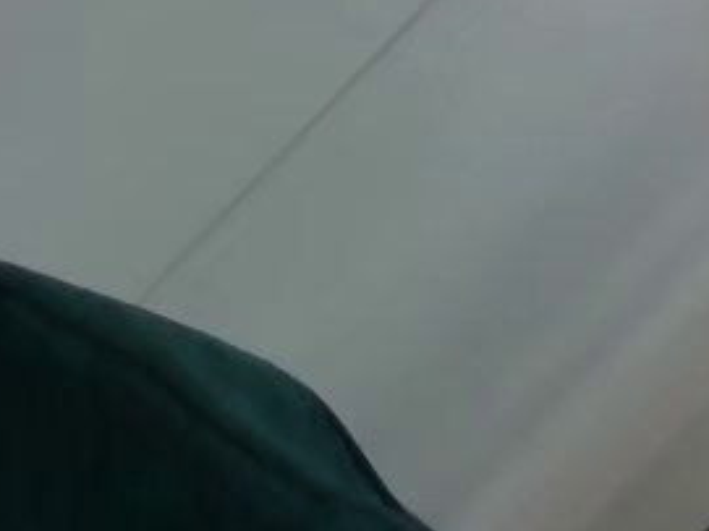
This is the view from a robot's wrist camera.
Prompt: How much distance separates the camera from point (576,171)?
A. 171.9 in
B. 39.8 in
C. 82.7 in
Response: B

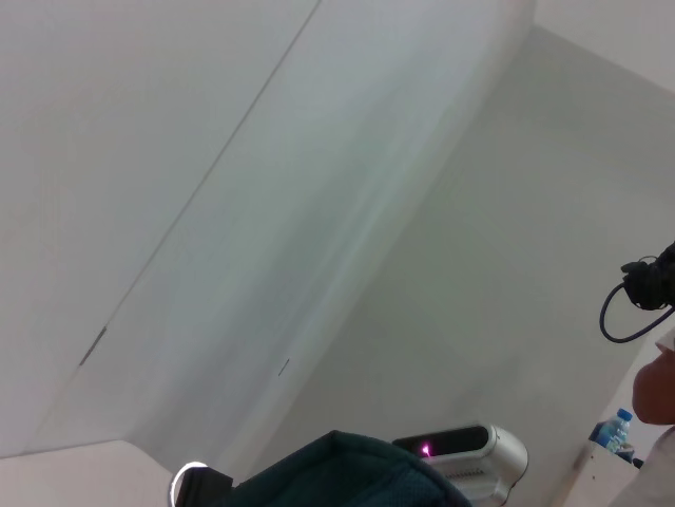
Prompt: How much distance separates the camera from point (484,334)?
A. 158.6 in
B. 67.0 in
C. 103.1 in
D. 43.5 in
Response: B

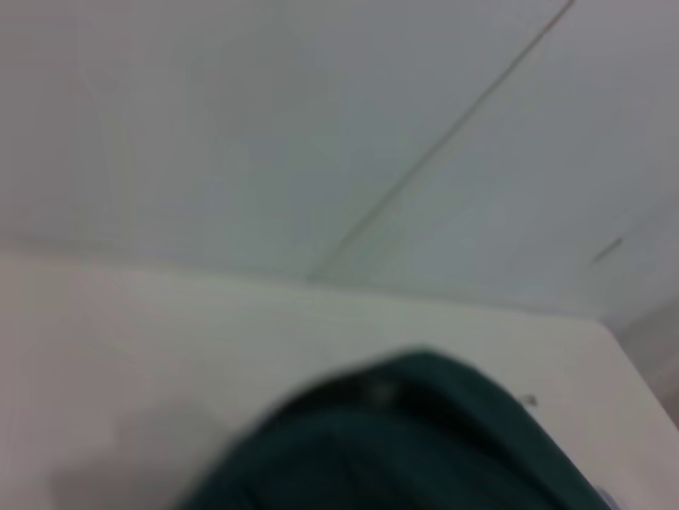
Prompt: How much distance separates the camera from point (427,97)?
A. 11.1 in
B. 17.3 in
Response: B

